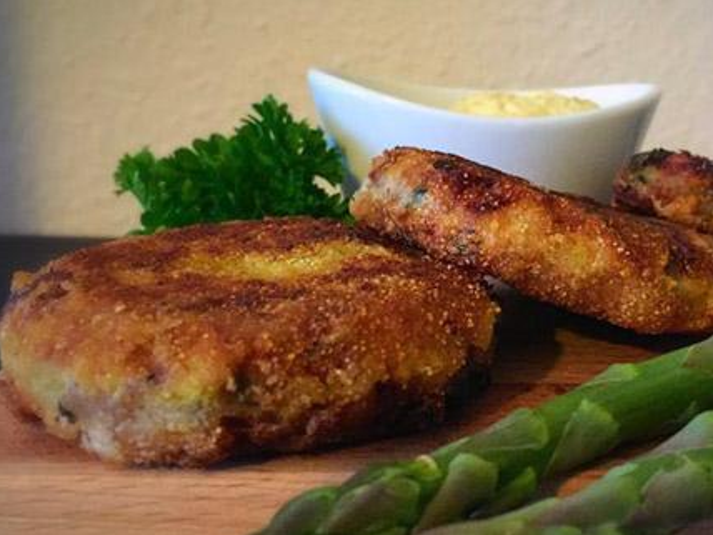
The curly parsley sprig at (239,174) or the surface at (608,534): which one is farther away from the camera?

curly parsley sprig at (239,174)

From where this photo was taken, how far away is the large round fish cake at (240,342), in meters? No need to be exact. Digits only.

0.24

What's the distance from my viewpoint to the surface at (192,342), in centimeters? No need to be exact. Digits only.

24

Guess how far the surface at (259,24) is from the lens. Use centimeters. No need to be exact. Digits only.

44

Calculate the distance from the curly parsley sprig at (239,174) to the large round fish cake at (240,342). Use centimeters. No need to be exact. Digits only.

11

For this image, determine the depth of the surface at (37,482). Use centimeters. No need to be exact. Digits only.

24

